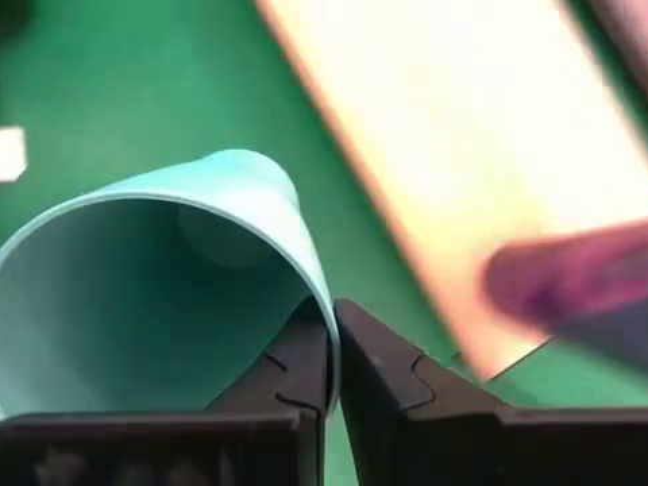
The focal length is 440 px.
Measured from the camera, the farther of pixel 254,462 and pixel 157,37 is pixel 157,37.
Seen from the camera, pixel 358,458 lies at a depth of 0.080 m.
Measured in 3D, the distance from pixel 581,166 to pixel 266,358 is 0.404 m.
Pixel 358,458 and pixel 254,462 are 0.052 m apart.
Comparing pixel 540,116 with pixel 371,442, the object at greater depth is pixel 540,116.
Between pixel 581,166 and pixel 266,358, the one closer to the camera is pixel 266,358.
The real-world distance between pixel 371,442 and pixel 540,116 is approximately 0.387 m.
